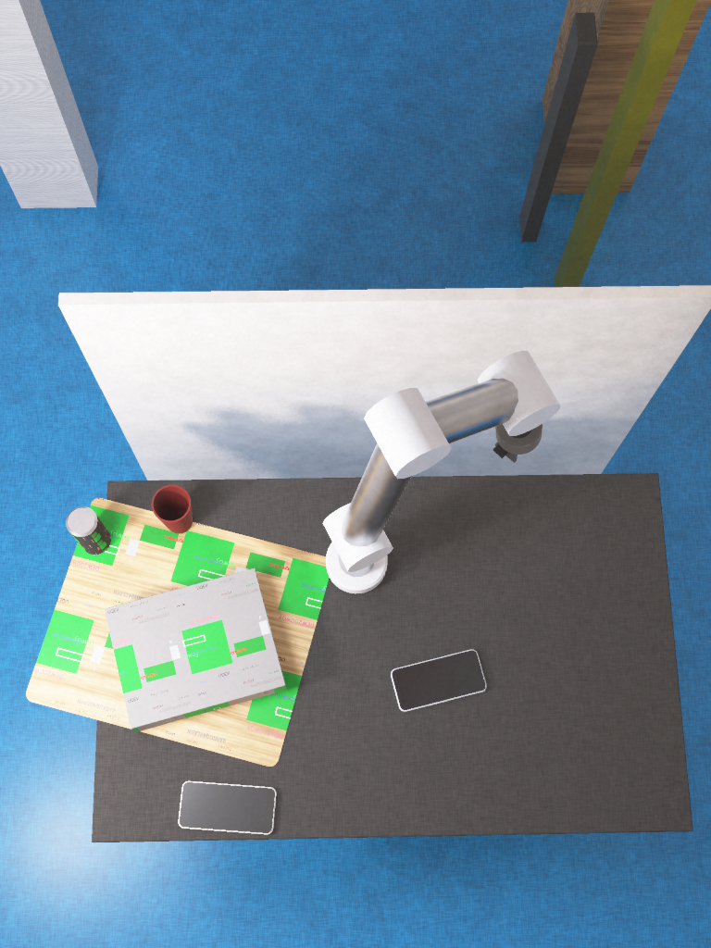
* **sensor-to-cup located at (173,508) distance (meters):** 2.19
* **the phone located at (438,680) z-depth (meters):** 2.11
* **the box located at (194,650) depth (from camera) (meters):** 2.07
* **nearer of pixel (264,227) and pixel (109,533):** pixel (109,533)
